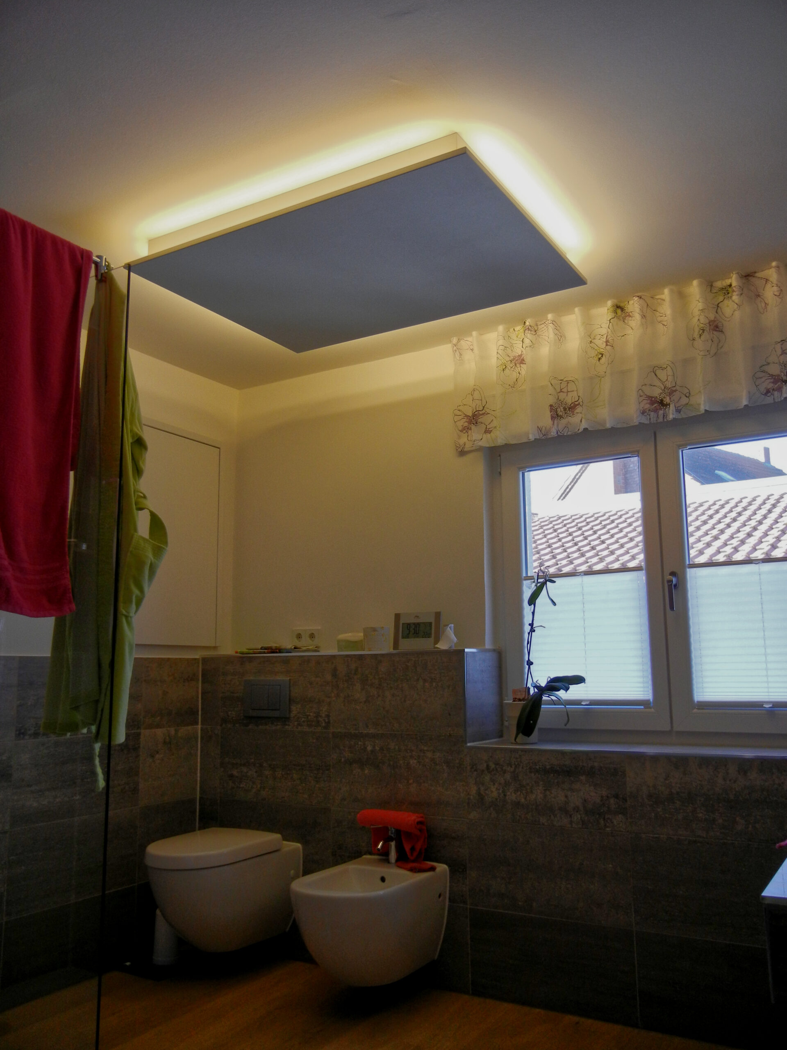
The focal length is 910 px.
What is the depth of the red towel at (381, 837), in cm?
336.4
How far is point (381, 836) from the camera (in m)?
3.311
